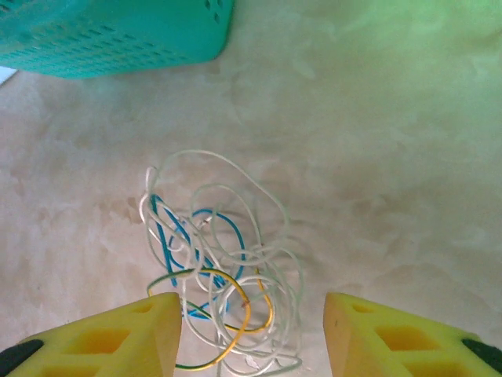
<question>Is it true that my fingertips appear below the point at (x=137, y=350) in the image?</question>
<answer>no</answer>
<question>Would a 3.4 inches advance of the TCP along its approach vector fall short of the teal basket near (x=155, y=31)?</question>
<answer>yes</answer>
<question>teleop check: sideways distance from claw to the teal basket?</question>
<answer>left 2.0 inches</answer>
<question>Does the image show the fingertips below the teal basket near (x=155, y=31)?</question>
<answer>yes</answer>
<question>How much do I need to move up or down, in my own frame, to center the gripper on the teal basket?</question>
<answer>up 3.1 inches</answer>
